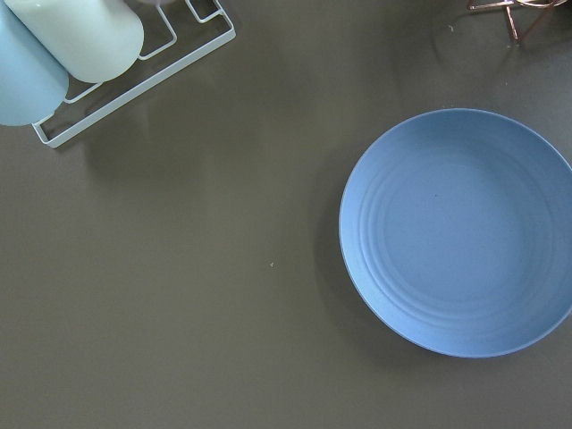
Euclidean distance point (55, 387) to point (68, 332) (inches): 2.0
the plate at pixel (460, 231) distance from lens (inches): 15.6
